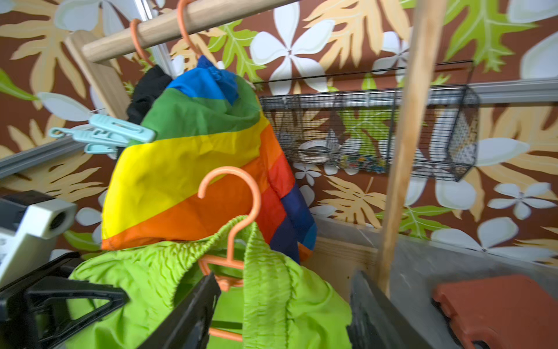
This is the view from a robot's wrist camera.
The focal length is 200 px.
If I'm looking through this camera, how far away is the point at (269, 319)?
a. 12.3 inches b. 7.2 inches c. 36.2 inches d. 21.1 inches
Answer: b. 7.2 inches
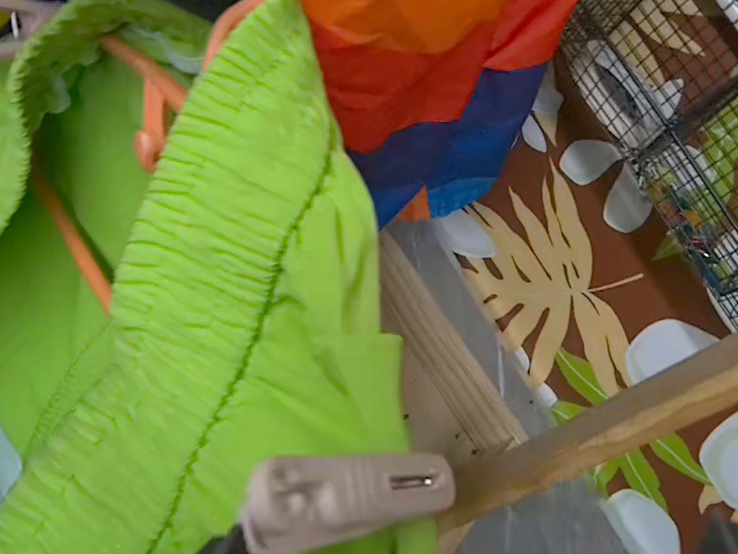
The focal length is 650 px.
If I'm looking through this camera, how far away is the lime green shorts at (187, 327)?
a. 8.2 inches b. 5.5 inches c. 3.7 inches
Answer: a. 8.2 inches
